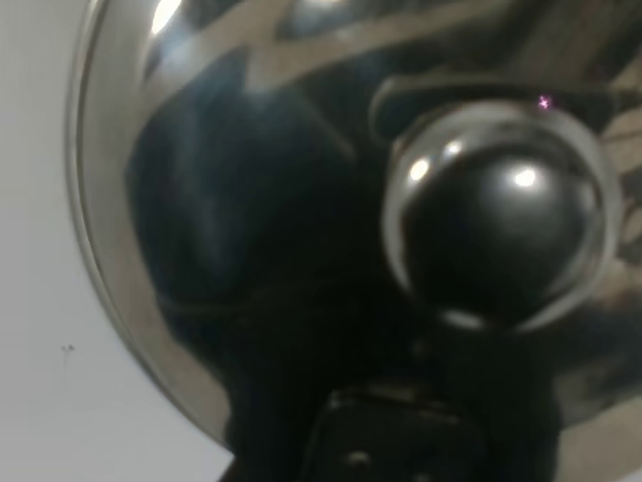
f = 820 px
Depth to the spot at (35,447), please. About 13 inches
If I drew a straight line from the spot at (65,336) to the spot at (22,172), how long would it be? About 3 inches
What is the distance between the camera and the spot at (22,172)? About 13 inches
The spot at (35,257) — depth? About 13 inches
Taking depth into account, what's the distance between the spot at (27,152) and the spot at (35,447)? About 5 inches
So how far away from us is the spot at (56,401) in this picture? About 13 inches
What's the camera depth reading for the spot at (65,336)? About 13 inches
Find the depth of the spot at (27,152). About 13 inches
